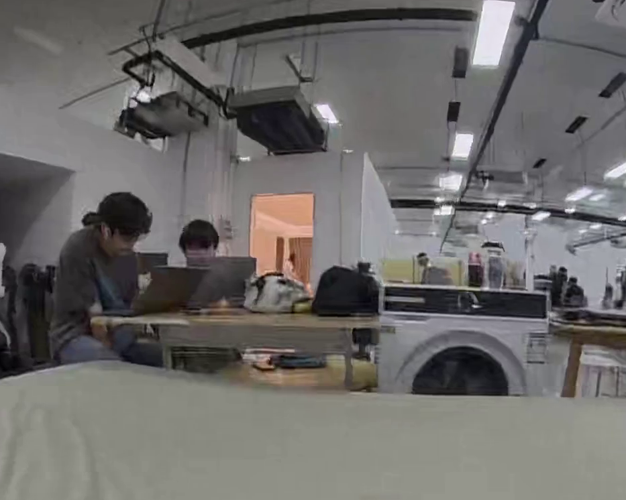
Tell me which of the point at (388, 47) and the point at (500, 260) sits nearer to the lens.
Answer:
point at (500, 260)
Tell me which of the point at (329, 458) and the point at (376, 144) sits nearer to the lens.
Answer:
point at (329, 458)
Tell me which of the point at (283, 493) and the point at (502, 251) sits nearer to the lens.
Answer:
point at (283, 493)
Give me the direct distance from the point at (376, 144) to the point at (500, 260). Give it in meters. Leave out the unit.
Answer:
7.6
